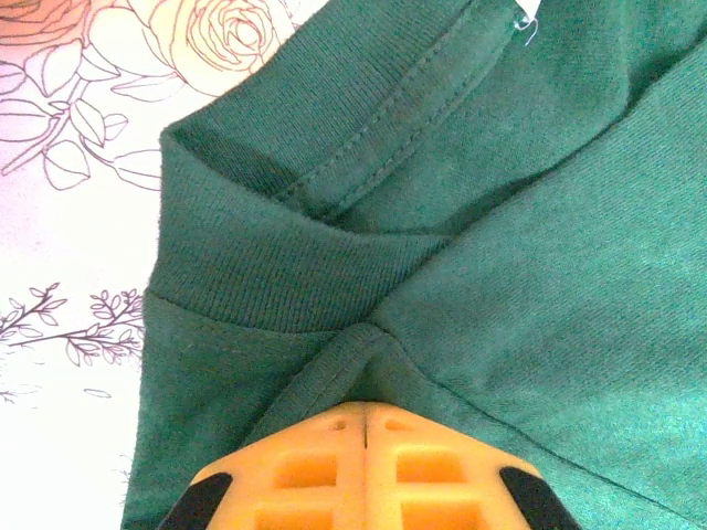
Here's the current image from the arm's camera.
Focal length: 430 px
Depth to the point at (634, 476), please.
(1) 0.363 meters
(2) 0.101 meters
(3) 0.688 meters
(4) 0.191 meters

2

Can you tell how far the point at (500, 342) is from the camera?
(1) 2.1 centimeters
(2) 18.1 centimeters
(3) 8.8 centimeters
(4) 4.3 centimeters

3

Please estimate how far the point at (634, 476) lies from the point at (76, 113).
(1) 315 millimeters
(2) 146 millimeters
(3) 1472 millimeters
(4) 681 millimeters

2

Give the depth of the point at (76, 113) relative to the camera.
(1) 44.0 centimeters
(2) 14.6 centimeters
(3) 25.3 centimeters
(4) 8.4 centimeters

4

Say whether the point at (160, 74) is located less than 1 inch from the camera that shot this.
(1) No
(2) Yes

1

